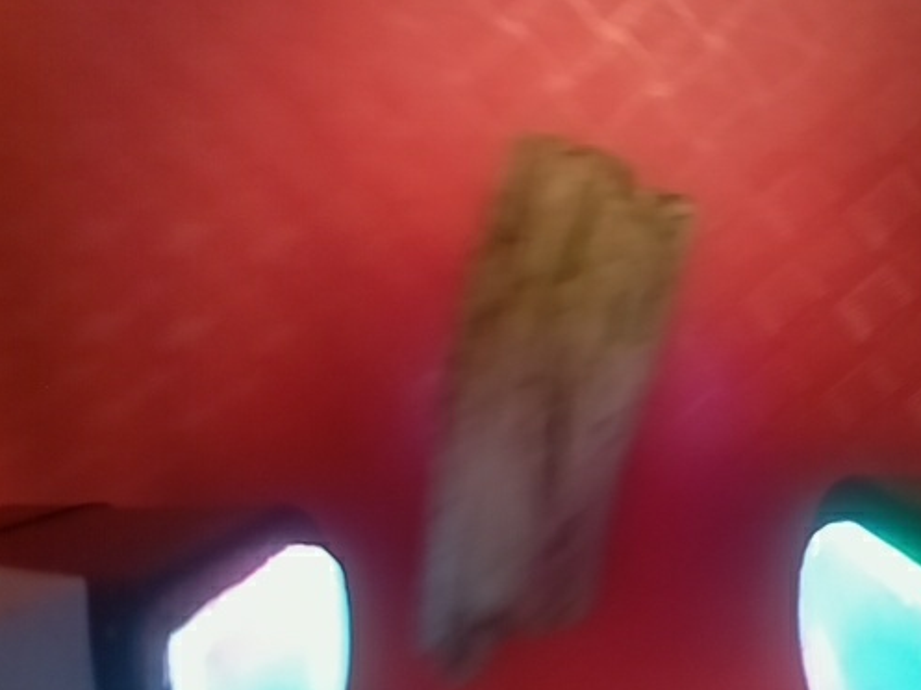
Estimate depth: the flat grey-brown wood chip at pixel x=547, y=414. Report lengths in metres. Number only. 0.073
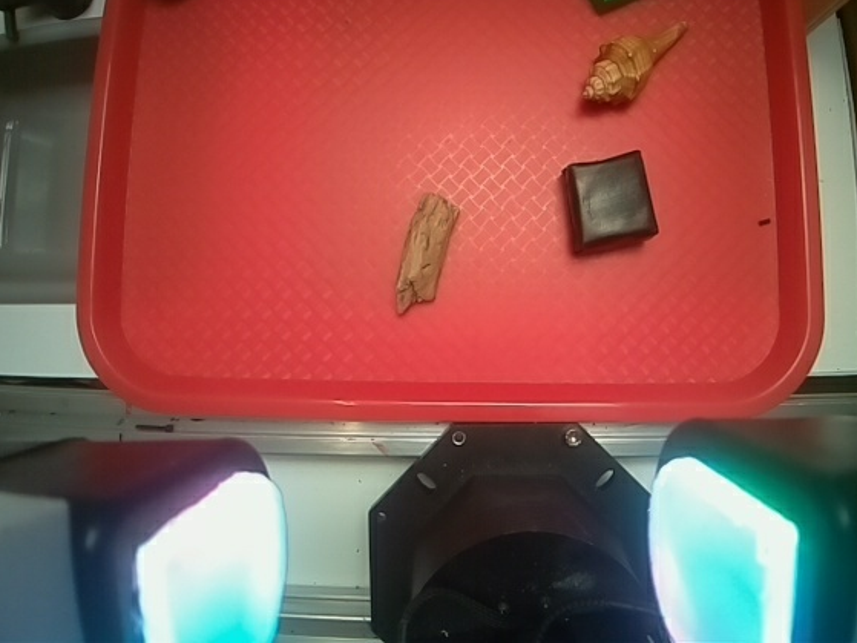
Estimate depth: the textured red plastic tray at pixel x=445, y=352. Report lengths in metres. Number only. 0.268
